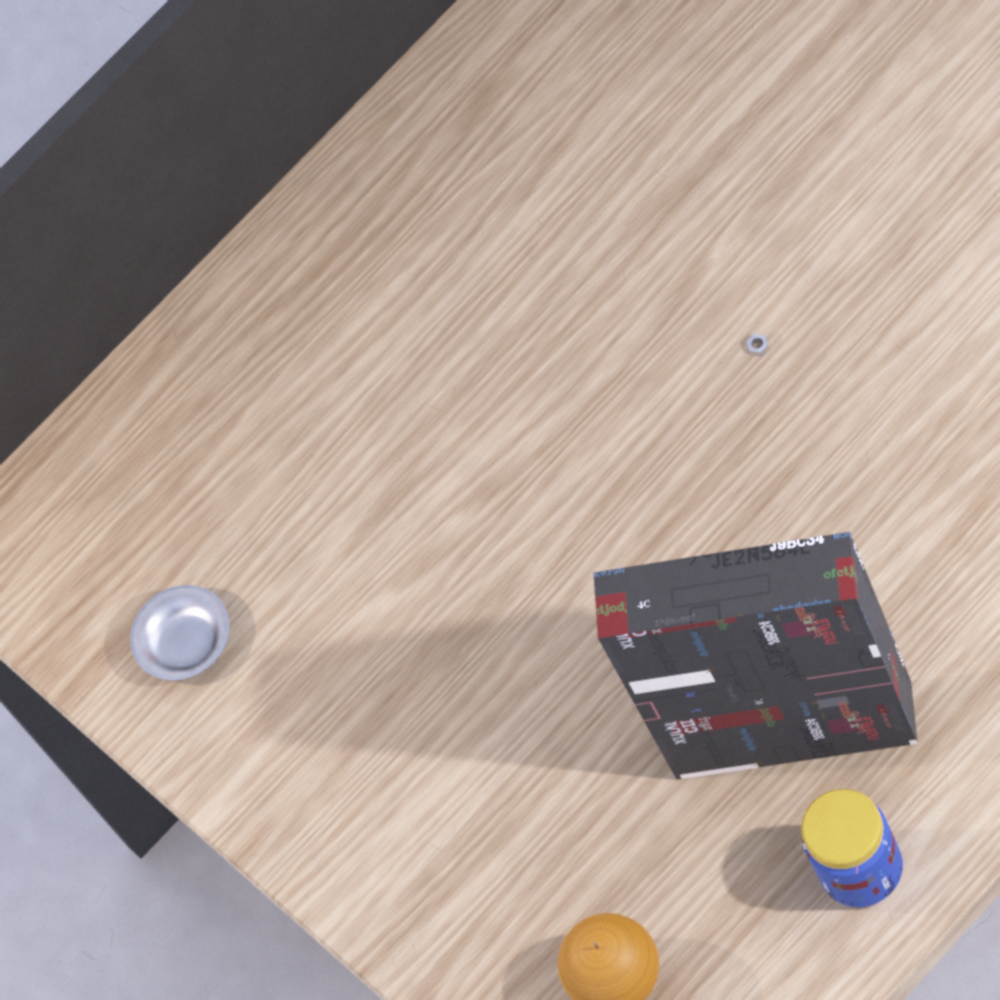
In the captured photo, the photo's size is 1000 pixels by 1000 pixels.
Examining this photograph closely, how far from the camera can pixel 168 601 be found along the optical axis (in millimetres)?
3625

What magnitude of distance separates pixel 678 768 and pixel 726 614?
273mm

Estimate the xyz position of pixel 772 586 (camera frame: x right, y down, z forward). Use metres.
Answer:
(0.201, 0.064, 3.193)

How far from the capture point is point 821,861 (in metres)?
3.295

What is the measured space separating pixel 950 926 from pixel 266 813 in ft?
1.886

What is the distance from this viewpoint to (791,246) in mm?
3641

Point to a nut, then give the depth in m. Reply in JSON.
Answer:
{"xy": [755, 340], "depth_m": 3.604}

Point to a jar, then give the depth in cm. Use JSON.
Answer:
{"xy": [851, 848], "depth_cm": 328.7}

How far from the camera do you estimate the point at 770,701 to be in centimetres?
332.7

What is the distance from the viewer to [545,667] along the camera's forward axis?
11.565ft

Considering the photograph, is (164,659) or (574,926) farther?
(164,659)

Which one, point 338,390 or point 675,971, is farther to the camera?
point 338,390

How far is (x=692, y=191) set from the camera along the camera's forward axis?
12.103 feet

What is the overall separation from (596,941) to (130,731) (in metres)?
0.487

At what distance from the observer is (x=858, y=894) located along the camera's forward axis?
333.5 centimetres

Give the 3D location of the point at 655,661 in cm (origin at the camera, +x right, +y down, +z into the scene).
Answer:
(11.7, 12.1, 325.2)

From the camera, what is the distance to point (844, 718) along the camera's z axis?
336.3 cm

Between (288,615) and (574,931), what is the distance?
0.421 meters
